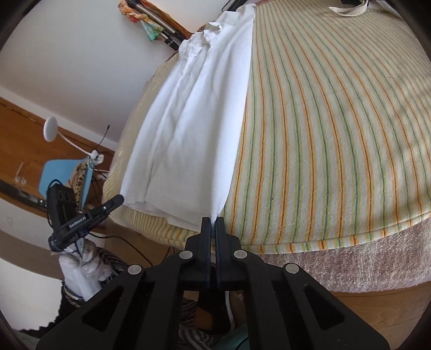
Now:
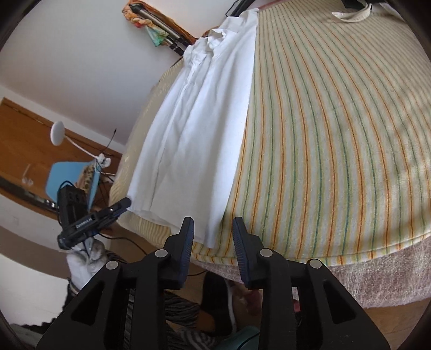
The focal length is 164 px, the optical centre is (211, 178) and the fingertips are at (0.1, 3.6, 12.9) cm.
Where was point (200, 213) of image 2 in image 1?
[201, 200]
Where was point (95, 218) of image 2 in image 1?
[89, 217]
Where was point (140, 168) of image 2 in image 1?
[134, 159]
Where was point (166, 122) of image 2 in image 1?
[161, 113]
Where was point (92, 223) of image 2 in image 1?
[86, 221]
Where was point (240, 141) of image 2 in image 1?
[240, 126]
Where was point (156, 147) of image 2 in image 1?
[151, 138]
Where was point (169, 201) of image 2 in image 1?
[165, 190]
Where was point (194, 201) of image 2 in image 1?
[193, 188]
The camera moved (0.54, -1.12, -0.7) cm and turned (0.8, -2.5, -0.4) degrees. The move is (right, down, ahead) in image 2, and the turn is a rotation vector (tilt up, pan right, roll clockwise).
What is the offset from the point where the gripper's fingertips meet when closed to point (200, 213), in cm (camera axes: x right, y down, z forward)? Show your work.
Same point in image 1: (201, 200)
Lens distortion: small
With the camera's turn undone = (201, 200) rotated by (-0.8, 2.5, 0.4) degrees = (208, 202)
Disparity in y = 202 - 213 = -11 px
Pixels from centre = 202 - 178 = 24 px
Depth = (focal length * move down - pixels from centre * move ahead) / disparity = (164 * (-1.12) - 24 * (-0.7)) / (-11) = (-183.68 - (-16.8)) / (-11) = -166.88 / (-11) = 15.2 cm
Right of the camera = (x - centre x) * depth / focal length = (200 - 211) * 15.2 / 164 = -1.0 cm
Down from the camera = (y - centre y) * depth / focal length = (213 - 178) * 15.2 / 164 = 3.2 cm
From the fingertips = (right, down, depth) - fingertips = (-1.0, 3.2, 15.2) - (0.1, 3.6, 12.9) = (-1.1, -0.4, 2.3) cm
Between the fingers? no
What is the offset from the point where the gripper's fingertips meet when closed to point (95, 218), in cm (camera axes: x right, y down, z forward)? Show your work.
Same point in image 1: (89, 217)
Lens distortion: too large to triangulate
Depth ≈ 21.6 cm
Right of the camera ≈ -19.3 cm
Down from the camera ≈ 6.7 cm
From the fingertips = (right, down, depth) - fingertips = (-19.3, 6.7, 21.6) - (0.1, 3.6, 12.9) = (-19.4, 3.1, 8.7) cm
Between the fingers? no
